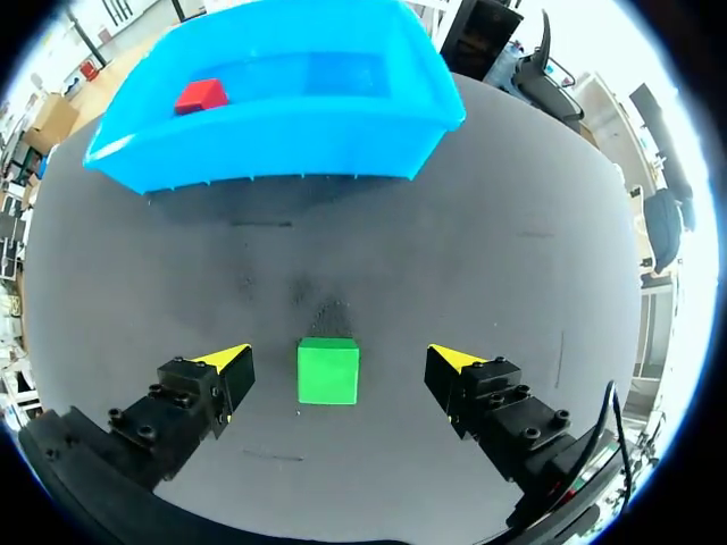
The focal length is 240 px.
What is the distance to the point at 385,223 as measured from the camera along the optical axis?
0.465ft

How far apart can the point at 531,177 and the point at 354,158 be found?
0.535ft

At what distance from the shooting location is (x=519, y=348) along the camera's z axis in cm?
13.7

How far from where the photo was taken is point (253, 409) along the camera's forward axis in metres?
0.12

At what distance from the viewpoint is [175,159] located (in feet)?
0.33

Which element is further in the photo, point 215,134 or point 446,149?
point 446,149

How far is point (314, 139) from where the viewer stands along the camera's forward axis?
105 mm

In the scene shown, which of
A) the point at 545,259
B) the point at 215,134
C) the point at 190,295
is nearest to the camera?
the point at 215,134

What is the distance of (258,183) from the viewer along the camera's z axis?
0.459 ft

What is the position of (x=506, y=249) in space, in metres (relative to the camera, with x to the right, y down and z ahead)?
(0.111, -0.012, 0.146)

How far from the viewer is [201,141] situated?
0.09 m

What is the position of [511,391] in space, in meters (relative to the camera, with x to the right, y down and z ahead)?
(0.056, 0.044, 0.061)

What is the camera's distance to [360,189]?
0.14 meters

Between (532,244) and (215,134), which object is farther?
(532,244)

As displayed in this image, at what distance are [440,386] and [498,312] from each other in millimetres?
81

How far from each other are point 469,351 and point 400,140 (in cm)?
13.2

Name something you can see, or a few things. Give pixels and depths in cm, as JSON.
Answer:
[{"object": "green cube", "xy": [328, 371], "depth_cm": 10.1}]

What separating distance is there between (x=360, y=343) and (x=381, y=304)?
0.03 metres
